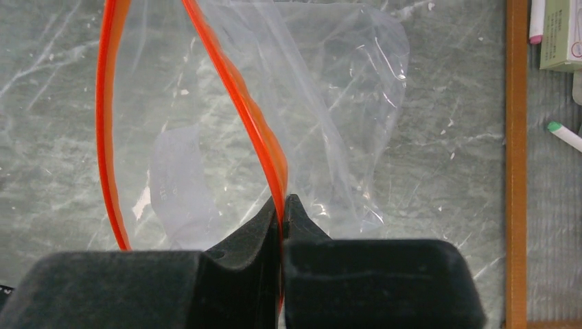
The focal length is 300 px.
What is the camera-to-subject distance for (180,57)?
0.33 metres

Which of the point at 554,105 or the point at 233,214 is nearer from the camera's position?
the point at 233,214

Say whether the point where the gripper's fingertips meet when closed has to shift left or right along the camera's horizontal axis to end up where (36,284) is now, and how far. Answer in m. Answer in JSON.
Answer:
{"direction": "left", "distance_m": 0.023}

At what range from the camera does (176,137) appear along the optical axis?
33.2cm

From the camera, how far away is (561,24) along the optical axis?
33.1 centimetres

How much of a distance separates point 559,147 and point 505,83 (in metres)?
0.10

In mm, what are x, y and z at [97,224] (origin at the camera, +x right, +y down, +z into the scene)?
(-217, 67, 322)

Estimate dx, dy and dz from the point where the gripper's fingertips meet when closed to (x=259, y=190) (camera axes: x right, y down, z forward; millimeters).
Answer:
(-36, 12, 192)

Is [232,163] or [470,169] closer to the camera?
[232,163]

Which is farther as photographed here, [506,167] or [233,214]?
[506,167]

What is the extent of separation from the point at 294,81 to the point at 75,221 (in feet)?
0.95

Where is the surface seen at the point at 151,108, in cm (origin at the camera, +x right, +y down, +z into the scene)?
(-16.1, -6.1, 33.0)

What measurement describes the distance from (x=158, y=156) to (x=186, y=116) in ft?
0.18

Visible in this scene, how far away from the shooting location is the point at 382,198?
357mm

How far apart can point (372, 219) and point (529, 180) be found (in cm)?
20.5

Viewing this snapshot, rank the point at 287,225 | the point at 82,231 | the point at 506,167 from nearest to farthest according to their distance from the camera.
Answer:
the point at 287,225, the point at 82,231, the point at 506,167

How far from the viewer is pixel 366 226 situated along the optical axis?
354mm

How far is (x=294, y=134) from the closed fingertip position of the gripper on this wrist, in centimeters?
21.0

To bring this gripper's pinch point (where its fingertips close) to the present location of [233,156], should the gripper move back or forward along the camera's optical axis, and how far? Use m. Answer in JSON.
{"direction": "forward", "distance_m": 0.189}

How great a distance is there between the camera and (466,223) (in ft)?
1.21

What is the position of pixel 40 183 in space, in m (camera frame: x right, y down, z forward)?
(-0.275, 0.022, 0.317)

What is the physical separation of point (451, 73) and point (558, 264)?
275mm

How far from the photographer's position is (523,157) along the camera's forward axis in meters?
0.35

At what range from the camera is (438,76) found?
366 mm

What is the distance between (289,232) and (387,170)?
0.28 meters

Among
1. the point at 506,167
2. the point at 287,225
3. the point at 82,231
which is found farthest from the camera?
the point at 506,167

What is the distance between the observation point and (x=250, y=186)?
0.34 metres
